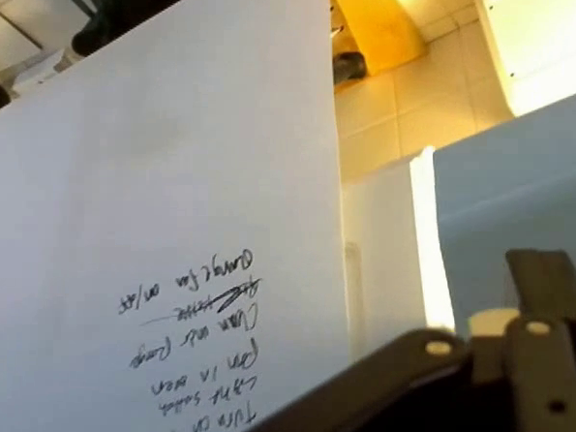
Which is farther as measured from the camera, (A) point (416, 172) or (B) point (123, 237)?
(B) point (123, 237)

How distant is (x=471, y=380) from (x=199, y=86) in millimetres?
574

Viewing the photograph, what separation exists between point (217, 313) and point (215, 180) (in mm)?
117

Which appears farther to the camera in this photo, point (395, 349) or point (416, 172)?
point (416, 172)

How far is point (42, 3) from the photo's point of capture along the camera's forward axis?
98.6cm

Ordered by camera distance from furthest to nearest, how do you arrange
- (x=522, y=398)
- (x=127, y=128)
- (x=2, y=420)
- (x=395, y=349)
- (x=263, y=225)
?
1. (x=127, y=128)
2. (x=2, y=420)
3. (x=263, y=225)
4. (x=395, y=349)
5. (x=522, y=398)

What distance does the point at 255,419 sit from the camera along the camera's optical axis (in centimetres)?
46.8

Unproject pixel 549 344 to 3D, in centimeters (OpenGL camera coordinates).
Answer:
(4.4, -2.2, -11.6)

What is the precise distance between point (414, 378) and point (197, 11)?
666mm

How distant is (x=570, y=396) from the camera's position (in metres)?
0.10

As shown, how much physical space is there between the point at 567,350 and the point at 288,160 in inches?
17.30

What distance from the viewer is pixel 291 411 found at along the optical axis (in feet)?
0.35

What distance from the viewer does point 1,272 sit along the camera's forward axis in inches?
28.63

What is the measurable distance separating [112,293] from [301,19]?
0.28 m

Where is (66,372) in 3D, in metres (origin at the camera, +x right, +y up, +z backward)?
(-0.171, -0.123, -0.601)

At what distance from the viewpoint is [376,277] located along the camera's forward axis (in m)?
0.48

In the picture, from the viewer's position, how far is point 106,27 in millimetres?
898

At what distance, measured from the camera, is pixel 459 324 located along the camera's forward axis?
290 mm

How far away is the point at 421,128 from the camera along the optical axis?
3.096ft

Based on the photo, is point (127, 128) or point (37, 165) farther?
point (37, 165)

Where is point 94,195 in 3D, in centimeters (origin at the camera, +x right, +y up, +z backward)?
(-17.2, 1.9, -68.9)

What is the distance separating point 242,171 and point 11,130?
1.291ft

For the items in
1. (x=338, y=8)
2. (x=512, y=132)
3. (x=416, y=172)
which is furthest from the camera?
(x=338, y=8)
